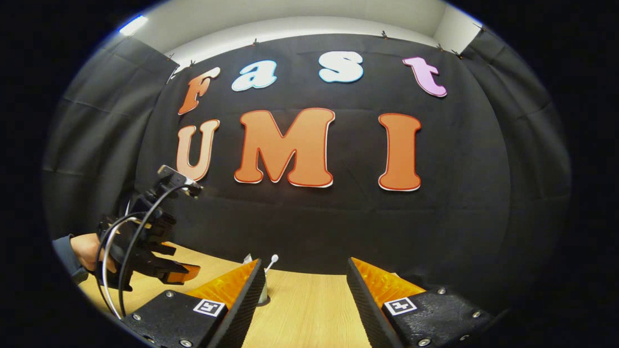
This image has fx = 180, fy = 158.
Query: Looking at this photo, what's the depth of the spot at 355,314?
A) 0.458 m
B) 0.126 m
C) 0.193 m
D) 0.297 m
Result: D
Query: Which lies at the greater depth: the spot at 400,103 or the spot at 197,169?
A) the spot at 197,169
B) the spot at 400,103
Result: A
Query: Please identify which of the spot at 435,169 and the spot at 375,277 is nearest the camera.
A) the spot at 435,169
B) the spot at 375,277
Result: B
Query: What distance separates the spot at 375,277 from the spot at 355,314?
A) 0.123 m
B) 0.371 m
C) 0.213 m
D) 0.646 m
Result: B
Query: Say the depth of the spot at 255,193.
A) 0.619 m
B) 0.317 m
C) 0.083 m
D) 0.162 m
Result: A
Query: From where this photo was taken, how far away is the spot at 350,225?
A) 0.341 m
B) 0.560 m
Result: B
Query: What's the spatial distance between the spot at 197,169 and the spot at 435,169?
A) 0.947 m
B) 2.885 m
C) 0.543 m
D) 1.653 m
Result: A
